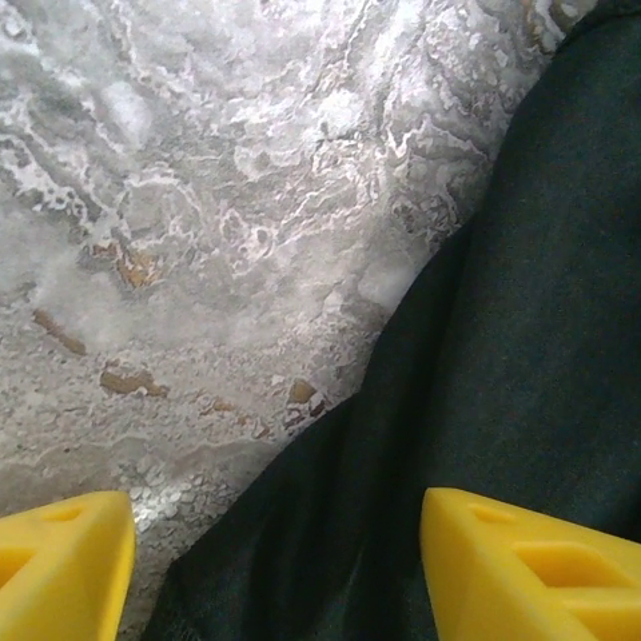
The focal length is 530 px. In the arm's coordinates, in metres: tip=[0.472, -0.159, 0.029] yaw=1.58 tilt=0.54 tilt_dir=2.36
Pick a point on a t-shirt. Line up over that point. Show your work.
T-shirt: at (556, 309)
Spot straight below the gripper: (266, 508)
Error right in the image: about 0.055 m
Error up in the image: about 0.036 m
Image right, in the arm's axes = (cos(yaw), sin(yaw)) = (cos(1.58), sin(1.58)) = (-0.009, 1.000)
Image up, in the arm's axes = (-sin(yaw), cos(yaw)) = (-1.000, -0.009)
Move = error right * image right + error up * image up = 0.055 * (-0.009, 1.000) + 0.036 * (-1.000, -0.009) = (-0.036, 0.055) m
New position = tip + move = (0.472, -0.159) + (-0.036, 0.055) = (0.436, -0.104) m
Distance to move = sqrt((-0.036)^2 + 0.055^2) = 0.066 m
Already lined up (within 0.02 m)? 0.066 >= 0.02, so no
